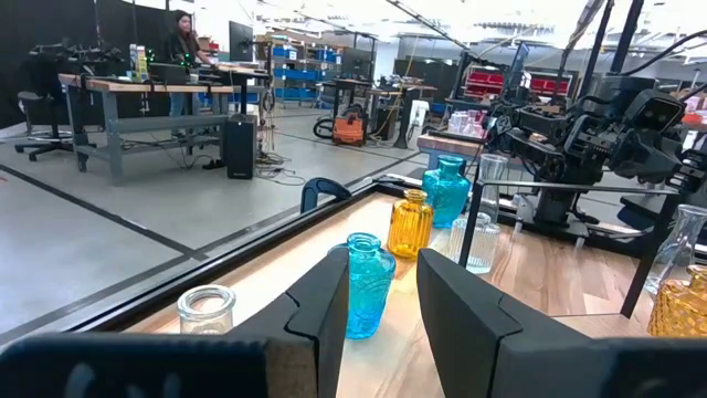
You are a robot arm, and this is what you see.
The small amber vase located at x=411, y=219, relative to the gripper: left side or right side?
right
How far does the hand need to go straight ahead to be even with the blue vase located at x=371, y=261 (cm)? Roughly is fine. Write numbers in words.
twenty centimetres
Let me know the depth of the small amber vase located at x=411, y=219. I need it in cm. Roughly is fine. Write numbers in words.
fifty-two centimetres
